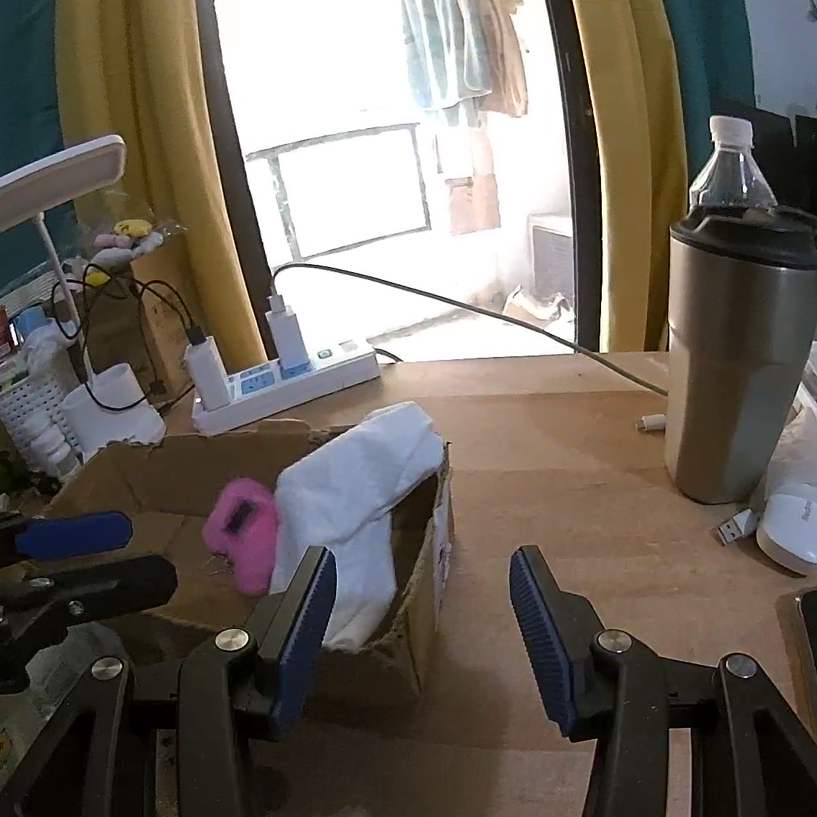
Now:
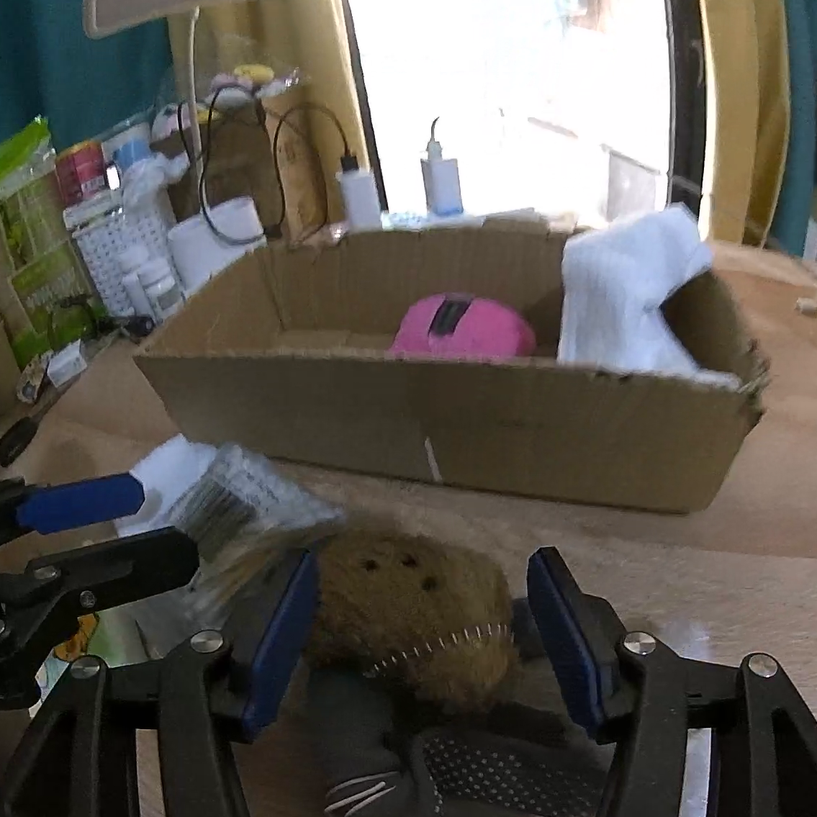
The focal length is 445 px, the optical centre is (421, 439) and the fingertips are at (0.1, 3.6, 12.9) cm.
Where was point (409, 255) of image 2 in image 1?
[210, 454]
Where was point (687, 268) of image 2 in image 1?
[399, 481]
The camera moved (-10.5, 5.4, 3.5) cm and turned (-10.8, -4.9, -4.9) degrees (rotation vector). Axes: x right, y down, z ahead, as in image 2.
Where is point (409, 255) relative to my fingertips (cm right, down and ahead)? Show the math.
In image 1: (210, 454)
Lens distortion: too large to triangulate
Depth ~ 23.4 cm
Right of the camera ~ -0.7 cm
Down from the camera ~ -10.3 cm
From the fingertips = (right, down, depth) - fingertips = (-0.7, -10.3, 23.4) - (0.1, 3.6, 12.9) = (-0.8, -13.9, 10.5) cm
Is that point where the fingertips would close? no
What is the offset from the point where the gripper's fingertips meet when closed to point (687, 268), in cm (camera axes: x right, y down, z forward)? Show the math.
In image 1: (399, 481)
Lens distortion: too large to triangulate
Depth ~ 15.7 cm
Right of the camera ~ 11.6 cm
Down from the camera ~ -7.4 cm
From the fingertips = (right, down, depth) - fingertips = (11.6, -7.4, 15.7) - (0.1, 3.6, 12.9) = (11.5, -11.0, 2.8) cm
Is that point where the fingertips would close? no
